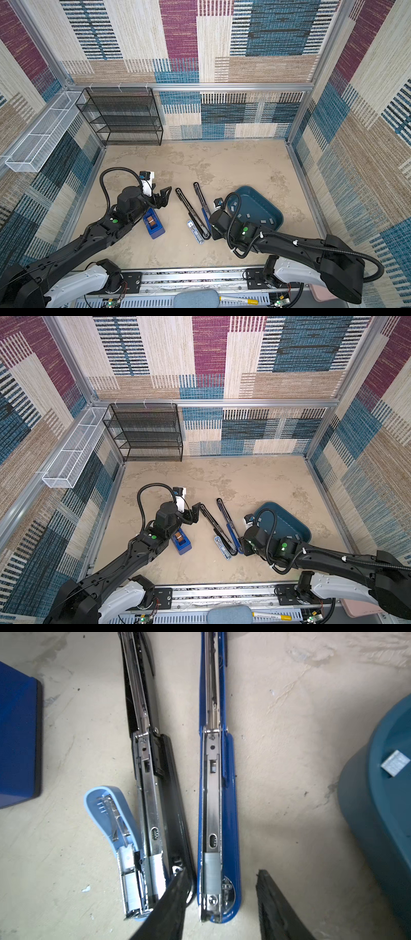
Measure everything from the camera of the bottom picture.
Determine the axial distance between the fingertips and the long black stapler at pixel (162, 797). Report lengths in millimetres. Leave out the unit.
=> 70
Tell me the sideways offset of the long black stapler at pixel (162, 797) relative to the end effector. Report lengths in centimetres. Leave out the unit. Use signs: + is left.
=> 5
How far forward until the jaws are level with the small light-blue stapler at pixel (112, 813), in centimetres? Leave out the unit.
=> 6
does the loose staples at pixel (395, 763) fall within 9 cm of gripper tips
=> no
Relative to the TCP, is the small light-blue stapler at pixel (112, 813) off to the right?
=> no
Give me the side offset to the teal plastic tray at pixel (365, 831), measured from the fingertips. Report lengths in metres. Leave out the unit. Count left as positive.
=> -0.09
